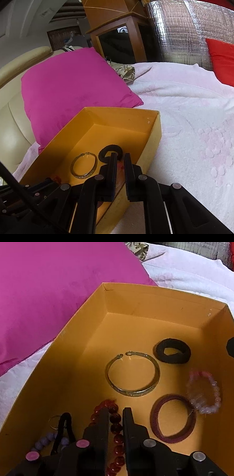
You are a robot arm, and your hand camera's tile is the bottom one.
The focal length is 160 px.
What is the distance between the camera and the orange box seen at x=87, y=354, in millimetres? 222
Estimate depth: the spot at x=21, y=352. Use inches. 8
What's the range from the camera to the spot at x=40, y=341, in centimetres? 23
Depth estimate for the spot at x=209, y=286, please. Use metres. 0.39
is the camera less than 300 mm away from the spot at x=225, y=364 Yes
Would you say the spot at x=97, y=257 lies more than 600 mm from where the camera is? No
